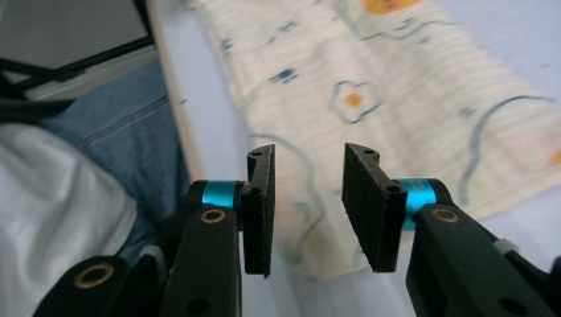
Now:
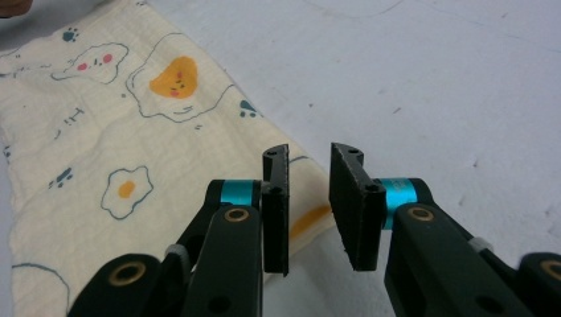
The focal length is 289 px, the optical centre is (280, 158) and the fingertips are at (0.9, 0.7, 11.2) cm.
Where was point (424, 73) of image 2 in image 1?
out of view
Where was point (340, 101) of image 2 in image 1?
out of view
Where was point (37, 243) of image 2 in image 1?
[275, 123]
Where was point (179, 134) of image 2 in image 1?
[401, 51]
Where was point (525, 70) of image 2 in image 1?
out of view
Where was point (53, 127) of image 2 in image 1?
[265, 32]
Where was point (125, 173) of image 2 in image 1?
[350, 86]
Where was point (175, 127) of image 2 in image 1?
[396, 44]
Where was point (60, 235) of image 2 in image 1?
[294, 122]
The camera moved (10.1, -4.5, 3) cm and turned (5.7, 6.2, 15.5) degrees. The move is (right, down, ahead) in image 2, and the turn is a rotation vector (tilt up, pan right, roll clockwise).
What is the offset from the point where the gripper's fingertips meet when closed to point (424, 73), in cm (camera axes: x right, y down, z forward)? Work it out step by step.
Same point in image 1: out of view, so can't triangulate
Estimated depth ~ 15.1 cm
Right of the camera = (x - centre x) * depth / focal length = (424 - 280) * 15.1 / 289 = 7.5 cm
Down from the camera = (y - centre y) * depth / focal length = (73 - 158) * 15.1 / 289 = -4.4 cm
Offset = (right, down, depth) - fingertips = (7.5, -4.4, 15.1) - (0.9, 0.7, 11.2) = (6.6, -5.1, 3.9) cm
If I closed now, would that point be between the fingertips? no
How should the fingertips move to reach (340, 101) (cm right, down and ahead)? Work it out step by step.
Same point in image 1: out of view, so can't triangulate
Estimated depth ~ 15.4 cm
Right of the camera = (x - centre x) * depth / focal length = (340 - 280) * 15.4 / 289 = 3.2 cm
Down from the camera = (y - centre y) * depth / focal length = (101 - 158) * 15.4 / 289 = -3.0 cm
Offset = (right, down, depth) - fingertips = (3.2, -3.0, 15.4) - (0.9, 0.7, 11.2) = (2.3, -3.7, 4.2) cm
If I closed now, would that point be between the fingertips? no
